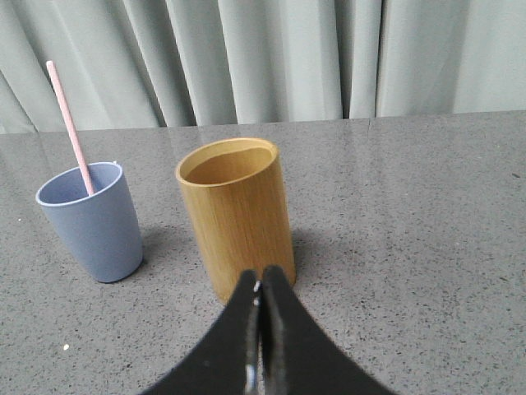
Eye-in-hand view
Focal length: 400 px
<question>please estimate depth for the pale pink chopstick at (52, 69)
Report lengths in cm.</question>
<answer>39.2 cm</answer>
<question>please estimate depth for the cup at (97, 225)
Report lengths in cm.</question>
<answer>36.5 cm</answer>
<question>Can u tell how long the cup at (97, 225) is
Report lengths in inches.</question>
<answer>4.7 in</answer>
